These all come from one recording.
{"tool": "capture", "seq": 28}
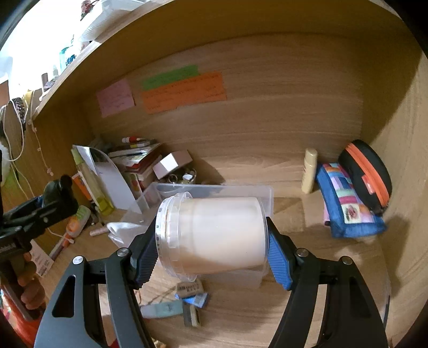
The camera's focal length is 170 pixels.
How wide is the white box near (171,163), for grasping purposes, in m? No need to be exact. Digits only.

0.04

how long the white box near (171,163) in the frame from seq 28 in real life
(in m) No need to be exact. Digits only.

0.10

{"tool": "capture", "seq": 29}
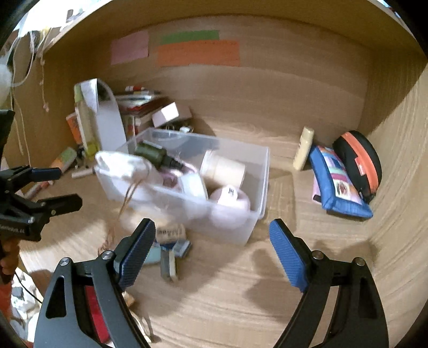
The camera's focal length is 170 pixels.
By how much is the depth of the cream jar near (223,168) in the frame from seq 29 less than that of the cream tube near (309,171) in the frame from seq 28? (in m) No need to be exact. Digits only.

0.05

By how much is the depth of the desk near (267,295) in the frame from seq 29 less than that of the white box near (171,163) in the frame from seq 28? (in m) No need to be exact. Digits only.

0.21

